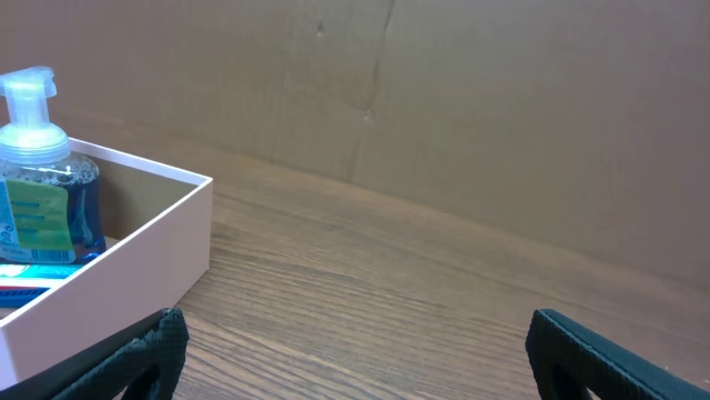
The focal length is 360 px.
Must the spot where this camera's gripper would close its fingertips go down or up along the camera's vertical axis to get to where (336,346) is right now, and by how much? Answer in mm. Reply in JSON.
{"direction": "down", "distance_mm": 97}

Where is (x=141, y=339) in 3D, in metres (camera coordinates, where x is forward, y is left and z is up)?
(0.077, 0.046, -0.031)

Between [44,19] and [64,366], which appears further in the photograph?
[44,19]

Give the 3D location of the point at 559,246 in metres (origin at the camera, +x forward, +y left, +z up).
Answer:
(0.605, -0.351, -0.080)

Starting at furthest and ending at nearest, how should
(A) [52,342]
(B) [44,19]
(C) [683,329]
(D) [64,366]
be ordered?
1. (B) [44,19]
2. (C) [683,329]
3. (A) [52,342]
4. (D) [64,366]

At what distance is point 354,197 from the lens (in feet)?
1.964

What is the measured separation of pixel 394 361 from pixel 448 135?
372 mm

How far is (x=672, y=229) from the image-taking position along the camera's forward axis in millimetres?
562

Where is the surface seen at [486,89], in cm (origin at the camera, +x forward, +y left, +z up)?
(53.7, -20.1, 16.3)

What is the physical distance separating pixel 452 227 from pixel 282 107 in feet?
1.136

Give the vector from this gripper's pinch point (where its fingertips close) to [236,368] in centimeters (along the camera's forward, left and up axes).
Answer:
(18.7, 9.0, -9.9)

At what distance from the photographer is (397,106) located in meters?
0.573

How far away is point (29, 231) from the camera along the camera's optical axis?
28.9cm

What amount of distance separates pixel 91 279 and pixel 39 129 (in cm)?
15.0

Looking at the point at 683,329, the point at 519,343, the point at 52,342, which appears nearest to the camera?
the point at 52,342

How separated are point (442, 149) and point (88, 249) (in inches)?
18.99

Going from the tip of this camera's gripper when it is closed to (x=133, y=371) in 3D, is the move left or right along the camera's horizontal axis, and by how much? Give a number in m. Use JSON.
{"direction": "left", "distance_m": 0.046}

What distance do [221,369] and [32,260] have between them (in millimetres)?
183

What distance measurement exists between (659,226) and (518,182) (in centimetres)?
22.8

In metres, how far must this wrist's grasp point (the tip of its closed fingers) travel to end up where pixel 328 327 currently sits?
0.262

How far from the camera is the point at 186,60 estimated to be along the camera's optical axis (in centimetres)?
61.3

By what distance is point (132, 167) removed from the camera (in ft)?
1.119

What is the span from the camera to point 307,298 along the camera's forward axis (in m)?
0.367

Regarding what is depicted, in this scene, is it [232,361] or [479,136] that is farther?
[479,136]

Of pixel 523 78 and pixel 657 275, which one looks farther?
pixel 657 275

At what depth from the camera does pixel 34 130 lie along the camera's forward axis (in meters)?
0.272

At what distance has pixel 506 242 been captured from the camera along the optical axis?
0.574 meters
